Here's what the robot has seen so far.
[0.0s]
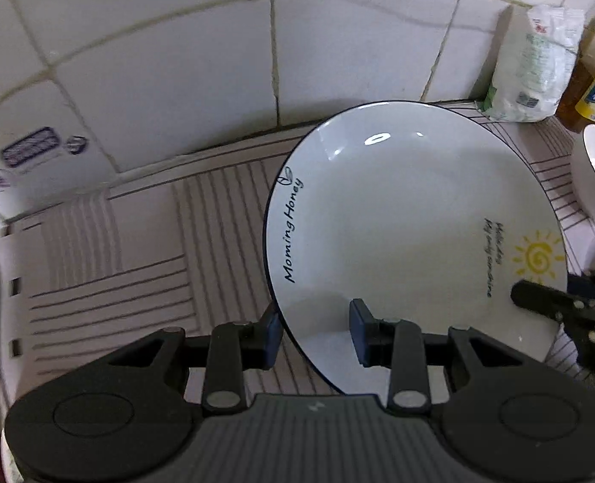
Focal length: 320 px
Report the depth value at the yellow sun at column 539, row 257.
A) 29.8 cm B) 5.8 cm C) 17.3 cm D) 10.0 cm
C)

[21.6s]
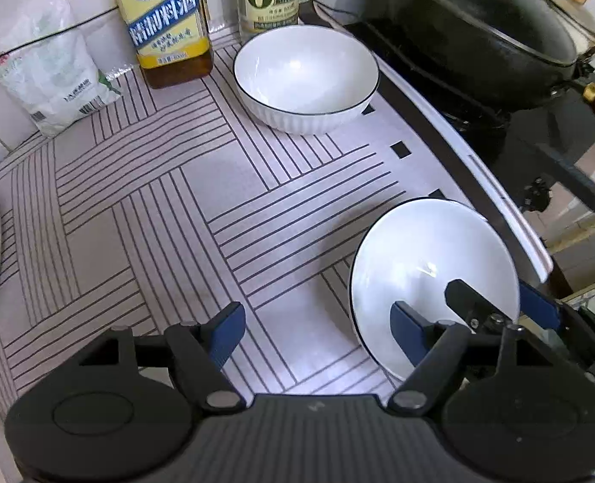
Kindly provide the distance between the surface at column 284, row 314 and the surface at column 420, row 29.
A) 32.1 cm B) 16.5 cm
A)

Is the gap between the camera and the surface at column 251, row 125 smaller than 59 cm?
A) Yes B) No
A)

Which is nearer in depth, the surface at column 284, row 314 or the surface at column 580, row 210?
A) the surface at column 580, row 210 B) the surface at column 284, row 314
B)

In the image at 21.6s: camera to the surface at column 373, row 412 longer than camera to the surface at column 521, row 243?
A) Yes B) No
B)

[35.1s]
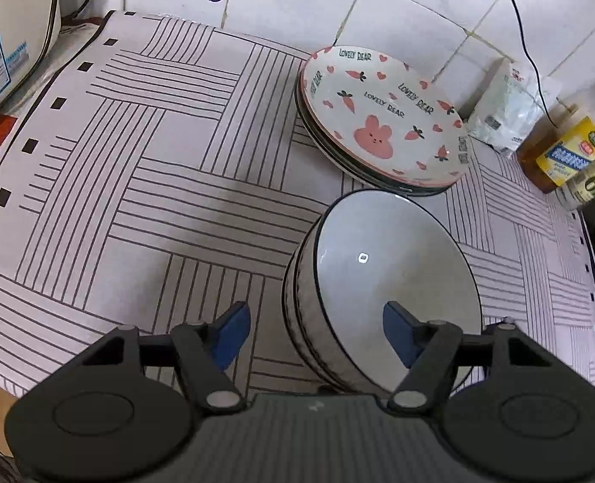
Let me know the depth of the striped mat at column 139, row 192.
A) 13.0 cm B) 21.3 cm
B)

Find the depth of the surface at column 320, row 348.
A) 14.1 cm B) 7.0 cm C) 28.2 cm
A)

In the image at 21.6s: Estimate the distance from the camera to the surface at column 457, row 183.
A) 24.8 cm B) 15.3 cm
A)

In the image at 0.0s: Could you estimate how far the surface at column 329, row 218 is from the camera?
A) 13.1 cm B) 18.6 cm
B)

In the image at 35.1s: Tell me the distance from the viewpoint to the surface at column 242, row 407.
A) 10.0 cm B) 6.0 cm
B)

